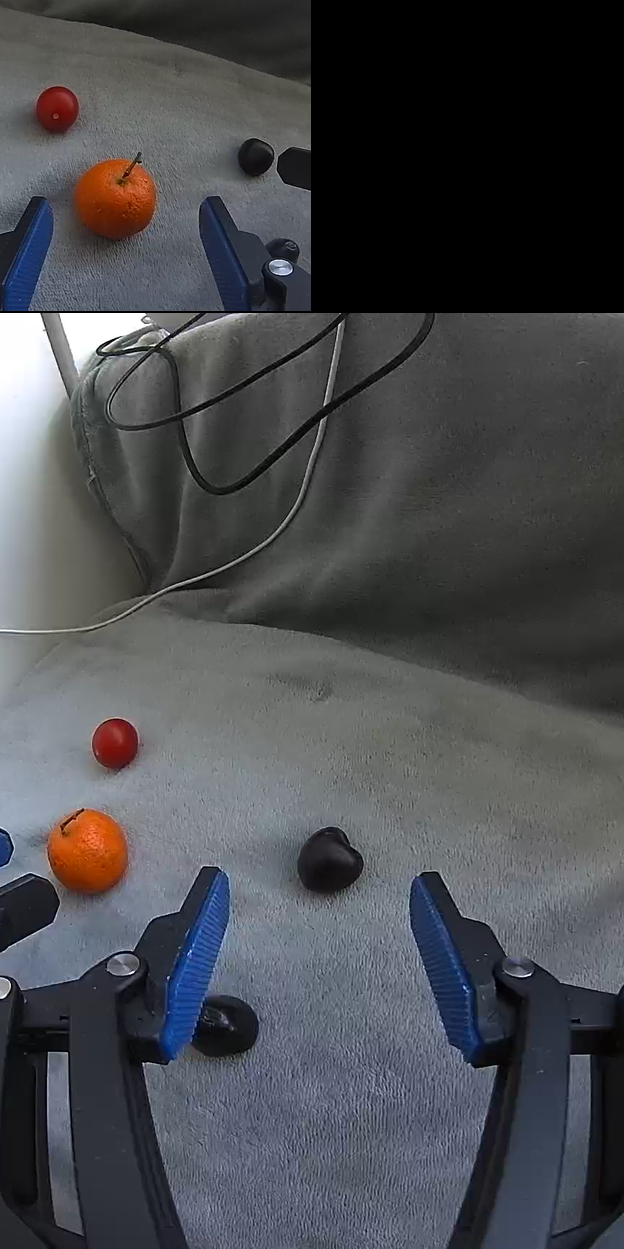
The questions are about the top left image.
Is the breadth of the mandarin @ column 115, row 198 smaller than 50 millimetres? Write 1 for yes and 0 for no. 1
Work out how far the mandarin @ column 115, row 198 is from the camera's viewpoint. The mandarin @ column 115, row 198 sits about 5.4 inches away.
